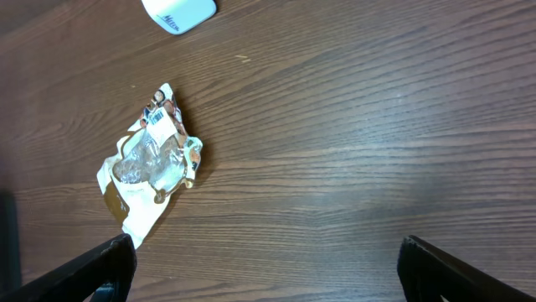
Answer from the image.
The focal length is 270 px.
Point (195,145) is 3.0 centimeters above the table.
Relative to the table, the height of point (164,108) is 3.2 centimeters.
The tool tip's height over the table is 24.2 centimeters.
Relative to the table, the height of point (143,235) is 1.7 centimeters.
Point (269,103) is 0.0 centimeters above the table.
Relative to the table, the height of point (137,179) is 2.6 centimeters.
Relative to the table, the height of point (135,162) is 2.8 centimeters.
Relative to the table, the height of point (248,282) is 0.0 centimeters.
